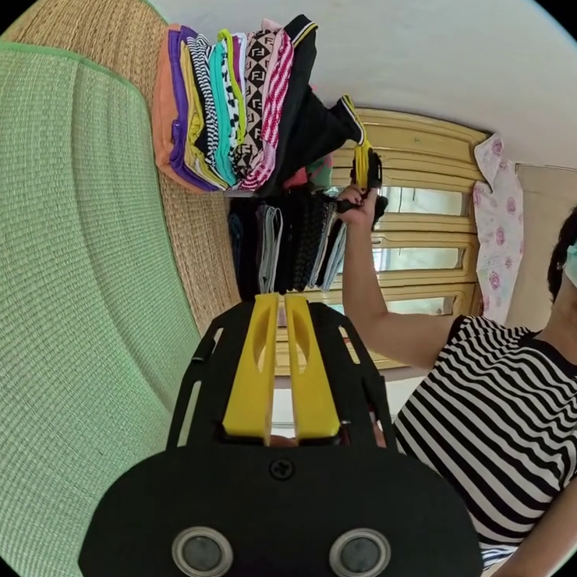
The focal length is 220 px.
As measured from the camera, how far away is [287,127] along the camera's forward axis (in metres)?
0.37

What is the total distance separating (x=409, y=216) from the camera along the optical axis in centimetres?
115.7

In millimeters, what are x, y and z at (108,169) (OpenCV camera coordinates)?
(-251, -173, 221)

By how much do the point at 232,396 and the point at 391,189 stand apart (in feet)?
4.39

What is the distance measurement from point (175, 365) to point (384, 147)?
1.34 m

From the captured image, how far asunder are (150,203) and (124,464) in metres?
0.42

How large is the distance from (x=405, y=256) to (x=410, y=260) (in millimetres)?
56

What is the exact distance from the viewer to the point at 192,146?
1.069 ft

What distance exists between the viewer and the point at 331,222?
85.7 centimetres

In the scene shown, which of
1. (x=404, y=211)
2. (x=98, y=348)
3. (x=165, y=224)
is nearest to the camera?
(x=98, y=348)

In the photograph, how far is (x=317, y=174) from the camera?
718mm

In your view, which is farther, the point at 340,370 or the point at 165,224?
the point at 165,224

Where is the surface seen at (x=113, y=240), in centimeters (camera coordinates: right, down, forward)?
(-24.6, -7.2, 24.7)

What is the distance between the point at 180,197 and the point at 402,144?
1.21m

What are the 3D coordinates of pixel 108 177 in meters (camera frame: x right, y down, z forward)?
(-0.250, -0.161, 0.223)

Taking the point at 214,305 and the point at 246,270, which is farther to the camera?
the point at 246,270

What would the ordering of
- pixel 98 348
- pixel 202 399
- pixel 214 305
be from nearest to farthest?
1. pixel 202 399
2. pixel 98 348
3. pixel 214 305

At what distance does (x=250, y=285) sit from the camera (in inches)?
33.86

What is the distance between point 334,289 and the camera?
1.33m

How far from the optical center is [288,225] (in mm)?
804

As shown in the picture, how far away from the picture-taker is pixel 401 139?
3.252 ft

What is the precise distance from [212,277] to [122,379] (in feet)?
1.31
